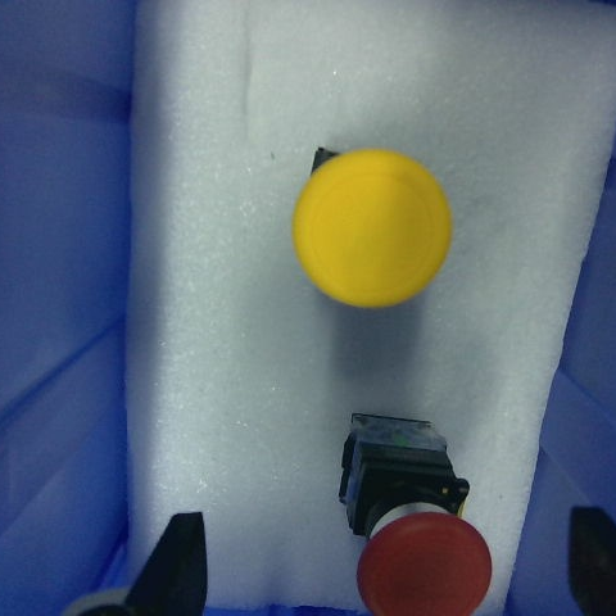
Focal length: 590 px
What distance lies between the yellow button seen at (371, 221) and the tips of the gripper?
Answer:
It measures 3.2 in.
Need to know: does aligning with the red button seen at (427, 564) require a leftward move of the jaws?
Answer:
No.
